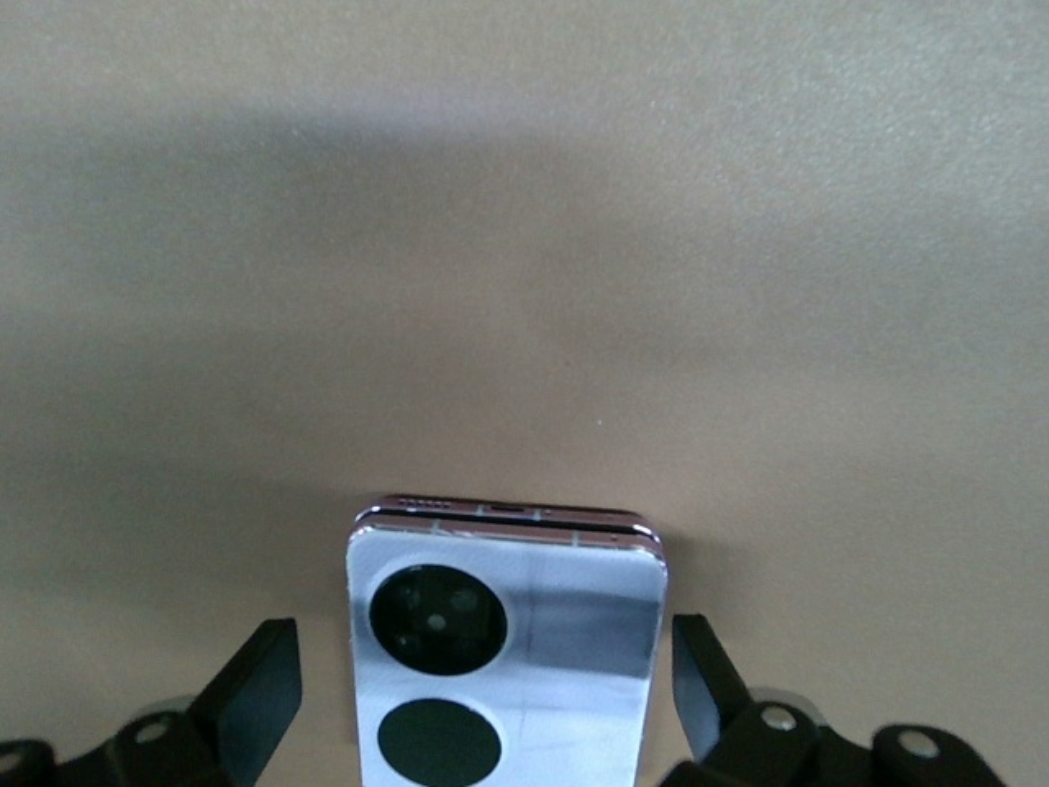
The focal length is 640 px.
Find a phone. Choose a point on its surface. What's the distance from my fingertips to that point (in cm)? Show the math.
Where the fingertips would meet: at (486, 627), depth ≈ 16.4 cm
Phone: at (504, 618), depth ≈ 14.3 cm
Forward = object depth - fingertip depth = 14.3 - 16.4 = -2.1 cm
Right of the fingertips ≈ 0.5 cm
Down from the fingertips ≈ -0.9 cm
Straight-line distance = √(forward² + right² + down²) = √((-2.1)² + 0.5² + (-0.9)²) = 2.3 cm
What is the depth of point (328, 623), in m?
0.170
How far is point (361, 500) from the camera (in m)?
0.156
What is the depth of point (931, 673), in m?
0.161
